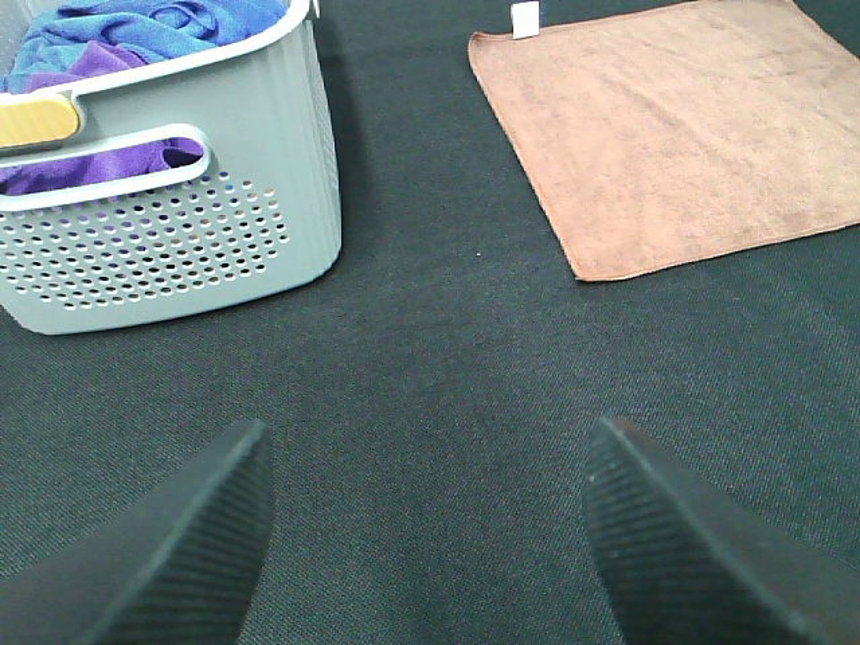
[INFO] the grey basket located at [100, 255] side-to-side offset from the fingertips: 19.0 cm to the left.
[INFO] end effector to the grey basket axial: 28.0 cm.
